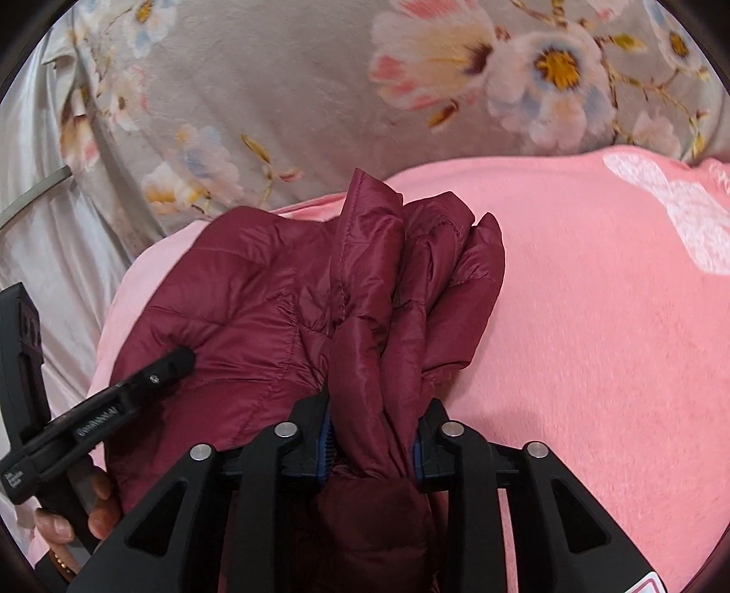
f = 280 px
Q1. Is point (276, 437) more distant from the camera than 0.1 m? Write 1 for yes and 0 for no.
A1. 0

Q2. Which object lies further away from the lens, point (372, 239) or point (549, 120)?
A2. point (549, 120)

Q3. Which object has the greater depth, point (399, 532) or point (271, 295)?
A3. point (271, 295)

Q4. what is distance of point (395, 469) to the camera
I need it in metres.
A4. 0.078

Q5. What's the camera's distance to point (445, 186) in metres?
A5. 0.316

